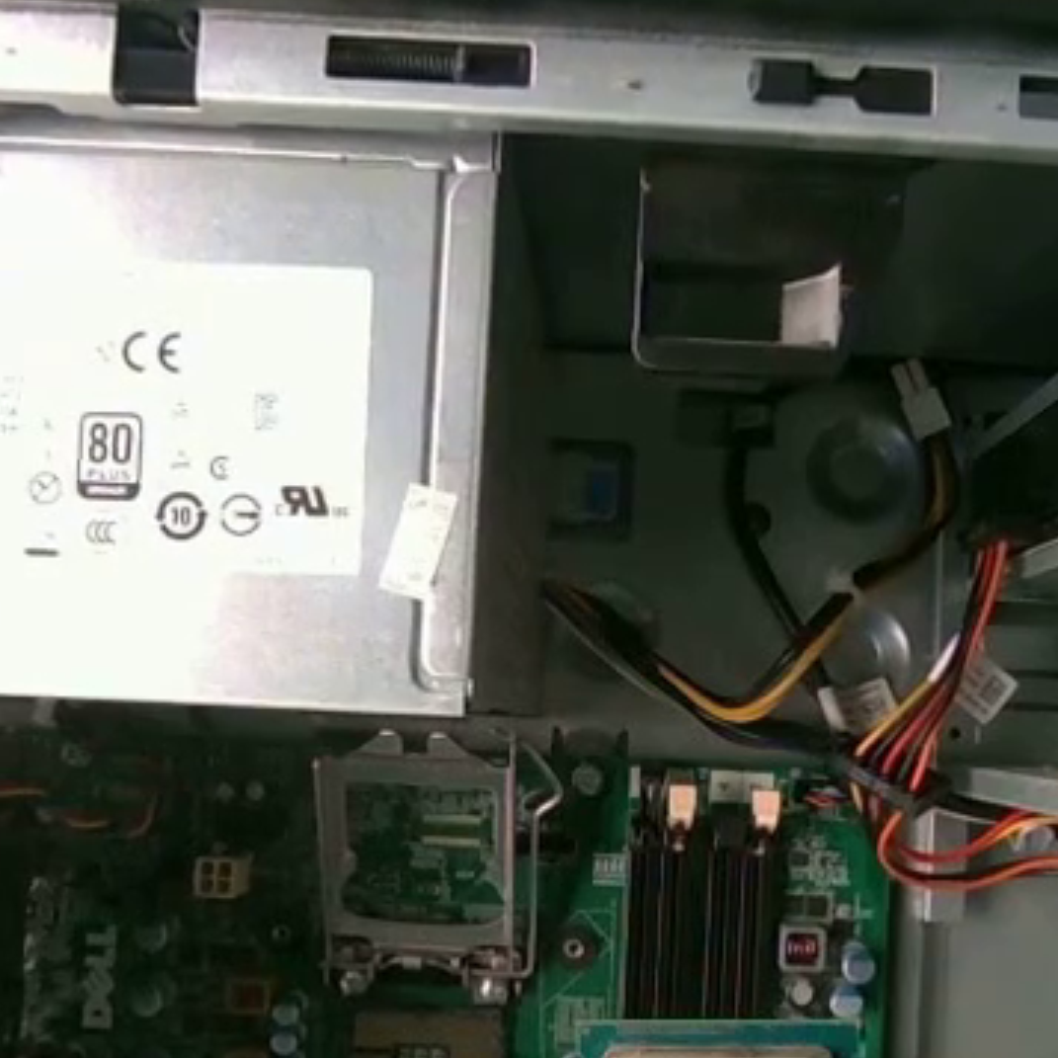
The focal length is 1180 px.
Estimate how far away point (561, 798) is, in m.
0.301
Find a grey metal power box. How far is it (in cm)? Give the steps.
Position in the image: (78, 413)
Opposite edges: (75, 696), (95, 130)
Size in the image = √((95 - 75)² + (696 - 130)²) = 566 px
Physical size ≈ 7.9 cm
Distance from the camera = focal length × physical size / size in the image = 1180 × 7.9 / 566 = 16.5 cm
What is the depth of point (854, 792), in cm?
27.7
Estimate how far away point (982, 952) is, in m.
0.317
